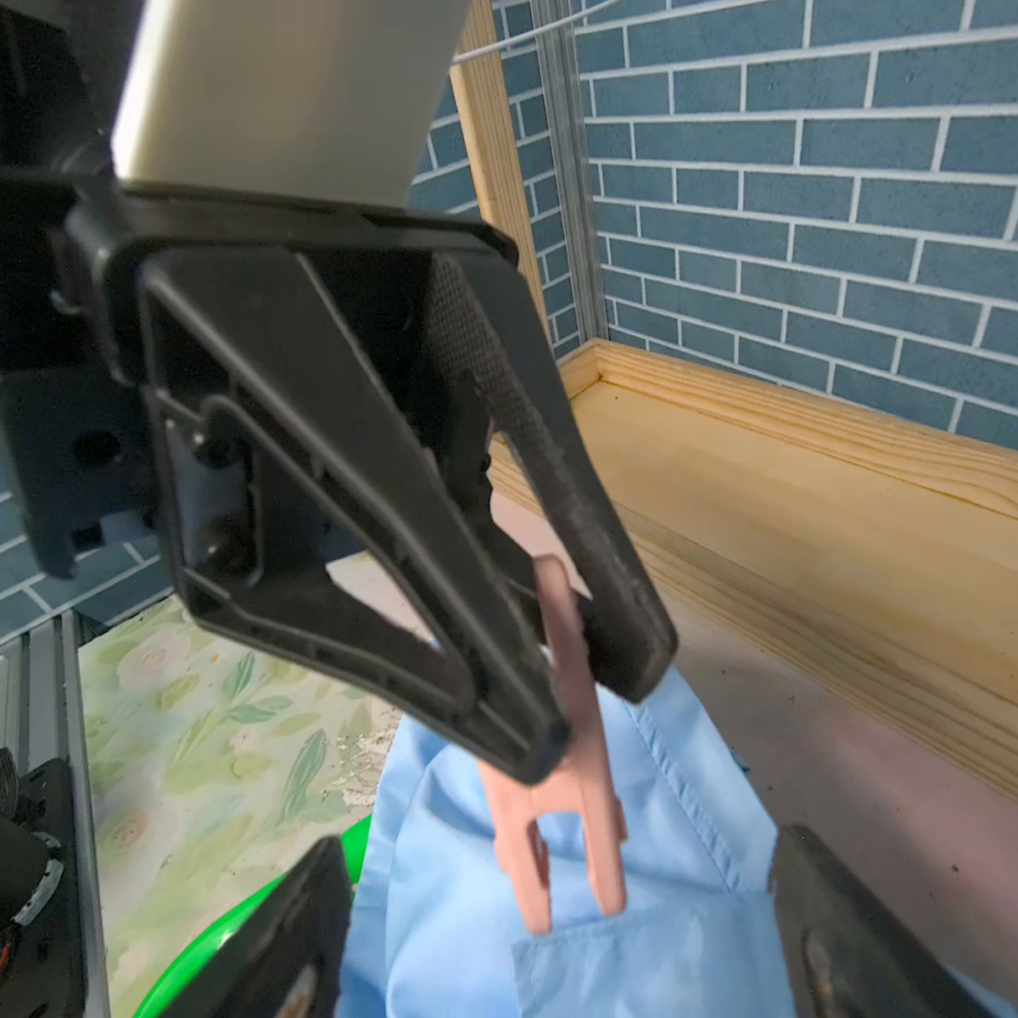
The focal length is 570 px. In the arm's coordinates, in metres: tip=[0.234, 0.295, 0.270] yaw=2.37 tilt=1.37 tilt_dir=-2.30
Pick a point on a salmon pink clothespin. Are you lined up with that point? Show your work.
Salmon pink clothespin: at (574, 794)
Where the gripper would land if lowered vertically: (551, 855)
Offset right in the picture ≈ 0.005 m
Offset up in the picture ≈ 0.005 m
Picture right, in the arm's axes = (cos(yaw), sin(yaw)) = (cos(2.37), sin(2.37)) = (-0.717, 0.697)
Picture up, in the arm's axes = (-sin(yaw), cos(yaw)) = (-0.697, -0.717)
Move = offset right * picture right + offset up * picture up = 0.005 * (-0.717, 0.697) + 0.005 * (-0.697, -0.717) = (-0.007, 0.000) m
Goal = tip + move = (0.234, 0.295) + (-0.007, 0.000) = (0.227, 0.295) m
Distance to move = sqrt((-0.007)^2 + 0.000^2) = 0.007 m
Lined up (within 0.02 m)? 0.007 < 0.02, so yes
